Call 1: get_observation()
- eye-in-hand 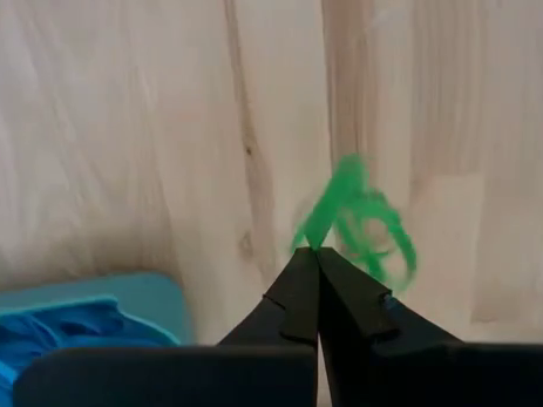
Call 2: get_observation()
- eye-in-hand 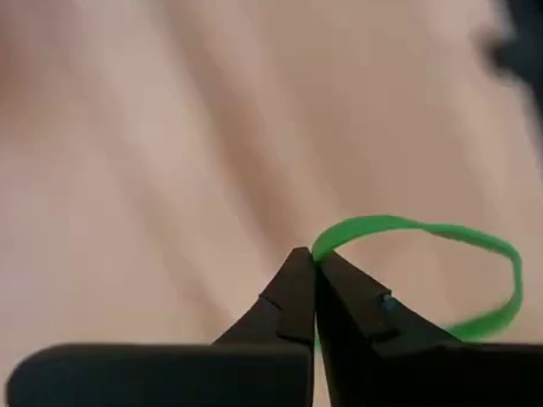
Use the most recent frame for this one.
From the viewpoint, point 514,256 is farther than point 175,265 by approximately 3.2 cm.
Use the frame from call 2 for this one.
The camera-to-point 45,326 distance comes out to 19.5 cm.
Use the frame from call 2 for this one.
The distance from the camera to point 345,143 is 20.9 cm.
